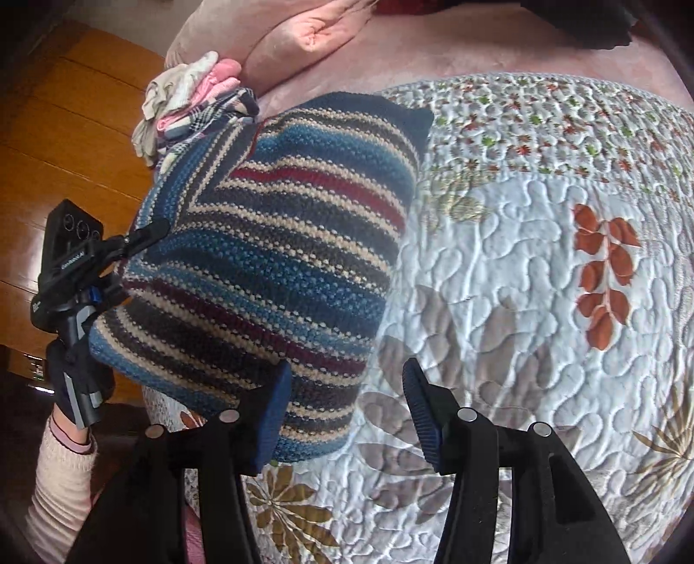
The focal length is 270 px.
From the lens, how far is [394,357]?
19.8 centimetres

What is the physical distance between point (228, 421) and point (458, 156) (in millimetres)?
243

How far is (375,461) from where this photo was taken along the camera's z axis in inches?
7.05

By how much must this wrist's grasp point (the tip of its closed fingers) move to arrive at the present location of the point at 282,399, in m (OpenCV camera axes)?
(-0.027, 0.005, -0.030)

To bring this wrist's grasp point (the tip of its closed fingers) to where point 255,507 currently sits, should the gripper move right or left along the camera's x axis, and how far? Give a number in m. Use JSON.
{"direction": "left", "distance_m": 0.117}

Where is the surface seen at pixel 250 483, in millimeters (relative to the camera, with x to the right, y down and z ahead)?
(-119, 229, 251)

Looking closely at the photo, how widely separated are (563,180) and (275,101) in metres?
0.618

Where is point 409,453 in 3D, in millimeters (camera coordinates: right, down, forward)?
(44, 114, 166)

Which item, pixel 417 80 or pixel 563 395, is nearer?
pixel 563 395

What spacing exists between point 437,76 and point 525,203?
0.712 feet

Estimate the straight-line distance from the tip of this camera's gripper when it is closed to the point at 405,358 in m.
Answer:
0.076

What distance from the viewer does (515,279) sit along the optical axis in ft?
0.511

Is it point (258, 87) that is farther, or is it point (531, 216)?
point (258, 87)

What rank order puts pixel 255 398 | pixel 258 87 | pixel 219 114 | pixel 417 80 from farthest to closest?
pixel 258 87
pixel 219 114
pixel 417 80
pixel 255 398

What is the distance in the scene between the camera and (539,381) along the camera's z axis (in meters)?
0.129

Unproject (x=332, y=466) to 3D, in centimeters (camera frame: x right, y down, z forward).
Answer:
(-1.4, 15.0, 20.2)

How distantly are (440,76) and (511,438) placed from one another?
360 mm

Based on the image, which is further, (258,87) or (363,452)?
(258,87)

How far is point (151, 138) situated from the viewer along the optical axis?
0.443 metres

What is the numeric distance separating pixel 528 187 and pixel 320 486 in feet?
1.009

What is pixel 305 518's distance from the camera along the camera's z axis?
198mm

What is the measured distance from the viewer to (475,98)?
7.65 inches

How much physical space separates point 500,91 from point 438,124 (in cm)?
8.4

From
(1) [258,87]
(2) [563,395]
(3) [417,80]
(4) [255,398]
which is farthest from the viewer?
(1) [258,87]

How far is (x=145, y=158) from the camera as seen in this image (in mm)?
497

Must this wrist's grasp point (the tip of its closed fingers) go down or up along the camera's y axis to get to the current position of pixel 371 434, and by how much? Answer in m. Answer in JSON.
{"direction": "down", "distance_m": 0.071}

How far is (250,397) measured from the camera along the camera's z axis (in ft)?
0.291
